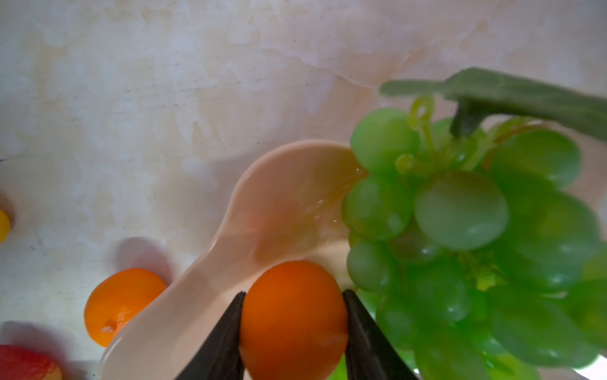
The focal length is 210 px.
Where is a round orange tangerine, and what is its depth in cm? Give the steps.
Location: (294, 322)
Edges: (241, 320), (347, 320)
Size in the image = 347 - 241 = 106 px
Real size: about 3.8 cm
Distance = focal length * real size / size in the image = 210 * 3.8 / 106 = 7.5 cm
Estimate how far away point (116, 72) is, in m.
0.13
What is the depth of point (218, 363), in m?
0.06
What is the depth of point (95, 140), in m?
0.14
